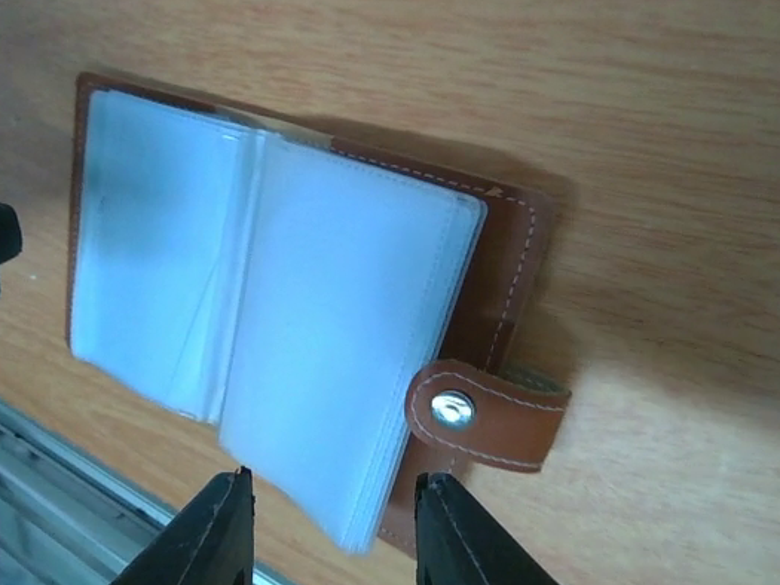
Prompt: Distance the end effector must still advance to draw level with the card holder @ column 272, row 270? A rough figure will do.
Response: 7 centimetres

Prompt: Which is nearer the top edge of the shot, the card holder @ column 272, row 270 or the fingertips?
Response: The card holder @ column 272, row 270

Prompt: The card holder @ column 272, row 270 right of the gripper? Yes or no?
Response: No

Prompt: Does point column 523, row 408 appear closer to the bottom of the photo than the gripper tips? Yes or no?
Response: No

